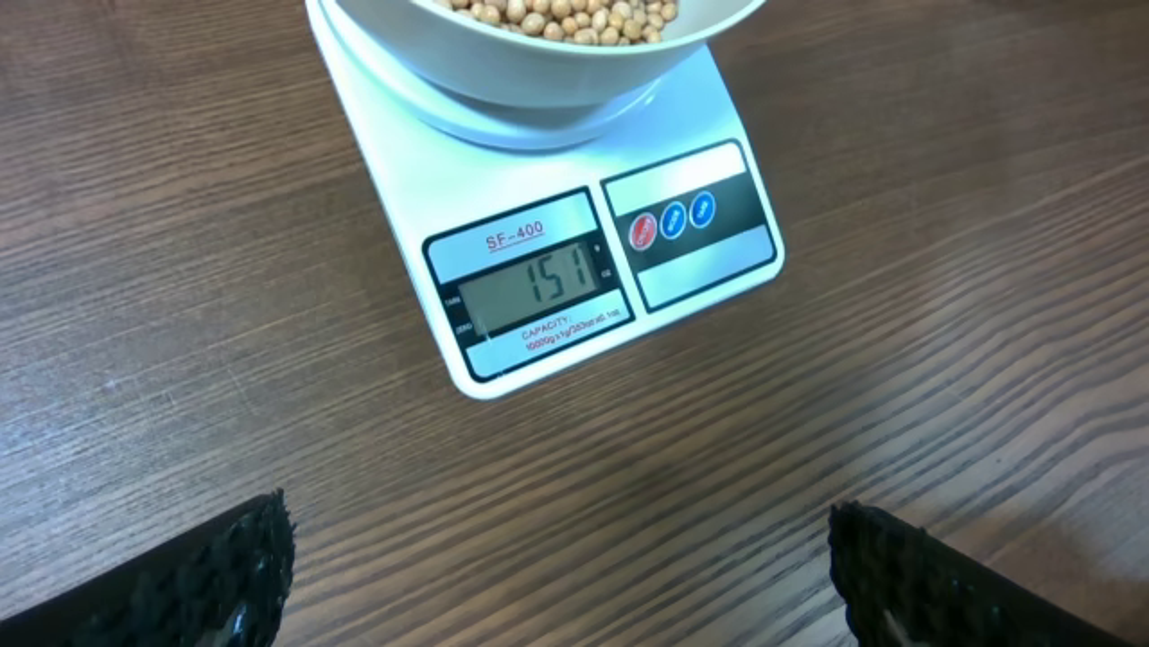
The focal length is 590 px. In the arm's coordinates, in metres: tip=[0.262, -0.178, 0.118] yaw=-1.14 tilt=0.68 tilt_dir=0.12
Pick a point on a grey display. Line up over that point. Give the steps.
Grey display: at (539, 279)
Spot straight below the gripper: (491, 475)
Gap right in the image ≈ 0.013 m
Gap up in the image ≈ 0.072 m
Image right, in the arm's axes = (cos(yaw), sin(yaw)) = (cos(-1.14), sin(-1.14)) = (0.418, -0.909)
Image up, in the arm's axes = (-sin(yaw), cos(yaw)) = (0.909, 0.418)
Move = gap right * image right + gap up * image up = 0.013 * (0.418, -0.909) + 0.072 * (0.909, 0.418) = (0.071, 0.018) m
Target = tip + move = (0.262, -0.178) + (0.071, 0.018) = (0.333, -0.160) m
Length of the move = sqrt(0.071^2 + 0.018^2) = 0.073 m
Lined up before moving (within 0.02 m)? 0.073 >= 0.02, so no
